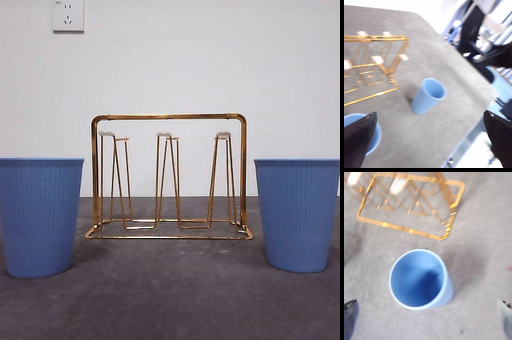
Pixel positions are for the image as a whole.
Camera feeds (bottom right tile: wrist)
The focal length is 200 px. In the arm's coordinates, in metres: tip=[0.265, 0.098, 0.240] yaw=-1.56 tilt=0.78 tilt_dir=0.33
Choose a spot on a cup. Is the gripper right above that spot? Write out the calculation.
Cup: pixel (419, 279)
Going straight down, the gripper lands at: (471, 328)
Error right in the picture ≈ -0.079 m
Error up in the picture ≈ 0.077 m
Picture right, in the arm's axes = (cos(yaw), sin(yaw)) = (cos(-1.56), sin(-1.56)) = (0.011, -1.000)
Picture up, in the arm's axes = (-sin(yaw), cos(yaw)) = (1.000, 0.011)
Move = error right × picture right + error up × picture up = -0.079 × (0.011, -1.000) + 0.077 × (1.000, 0.011) = (0.076, 0.080) m
Target = tip + move = (0.265, 0.098) + (0.076, 0.080) = (0.341, 0.178) m
Length of the move = √(0.076² + 0.080²) = 0.110 m
Lined up (within 0.02 m)? 0.110 ≥ 0.02, so no
